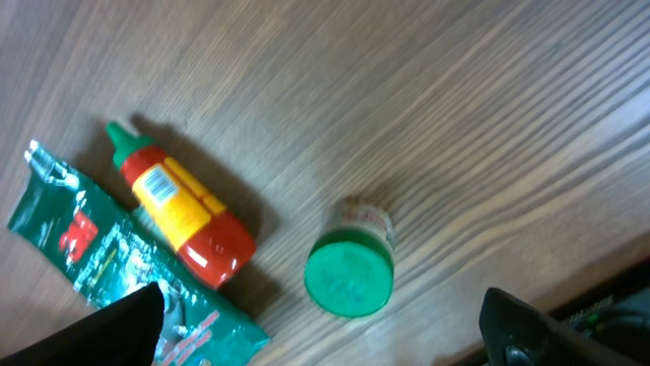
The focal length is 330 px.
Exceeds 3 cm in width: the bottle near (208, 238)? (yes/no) Yes
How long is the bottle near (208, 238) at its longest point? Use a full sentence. The true length of the bottle near (208, 238), not its pixel size, is 18.4 cm.
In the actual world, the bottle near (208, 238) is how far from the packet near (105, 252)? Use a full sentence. The segment joining the bottle near (208, 238) and the packet near (105, 252) has a length of 12.9 cm.
